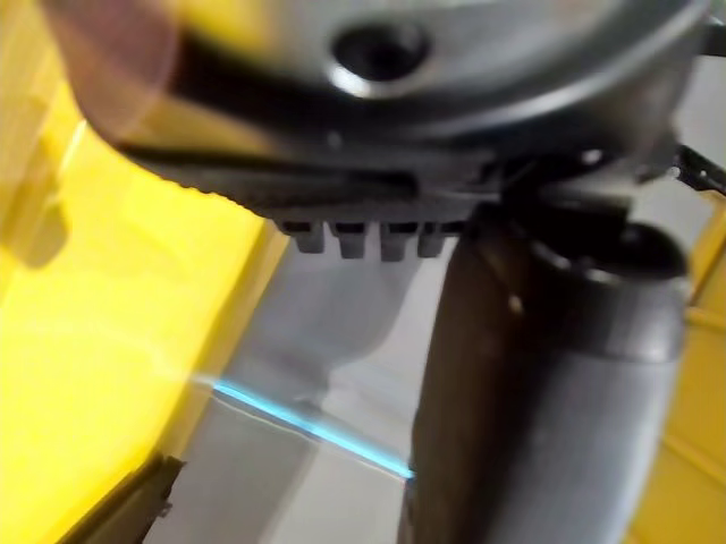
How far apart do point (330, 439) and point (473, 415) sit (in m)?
0.729

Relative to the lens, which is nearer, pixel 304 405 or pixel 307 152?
pixel 307 152

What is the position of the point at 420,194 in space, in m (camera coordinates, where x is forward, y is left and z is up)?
(0.062, -0.008, 0.018)

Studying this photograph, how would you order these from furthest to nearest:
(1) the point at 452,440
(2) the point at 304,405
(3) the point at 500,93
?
(2) the point at 304,405, (1) the point at 452,440, (3) the point at 500,93

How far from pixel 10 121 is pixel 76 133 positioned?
1.9 centimetres

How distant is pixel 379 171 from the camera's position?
0.056 m

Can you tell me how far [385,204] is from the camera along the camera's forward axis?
69mm

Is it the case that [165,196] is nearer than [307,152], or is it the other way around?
[307,152]

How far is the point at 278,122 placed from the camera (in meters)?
0.050

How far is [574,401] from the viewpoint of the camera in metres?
0.051

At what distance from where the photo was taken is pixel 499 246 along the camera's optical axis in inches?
2.19

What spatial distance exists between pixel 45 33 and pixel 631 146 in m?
0.154

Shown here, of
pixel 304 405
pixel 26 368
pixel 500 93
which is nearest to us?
pixel 500 93

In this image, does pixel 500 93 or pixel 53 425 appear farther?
pixel 53 425

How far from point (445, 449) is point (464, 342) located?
24mm

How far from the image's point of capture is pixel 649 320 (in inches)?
1.84

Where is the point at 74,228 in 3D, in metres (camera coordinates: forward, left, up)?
(0.130, 0.117, 0.024)

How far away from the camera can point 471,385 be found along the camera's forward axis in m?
0.063

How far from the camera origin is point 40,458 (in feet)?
0.538

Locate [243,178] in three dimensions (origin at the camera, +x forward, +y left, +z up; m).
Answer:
(0.059, 0.024, 0.019)

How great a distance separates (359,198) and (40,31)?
4.58 inches

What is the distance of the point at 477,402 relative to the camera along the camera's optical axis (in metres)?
0.061
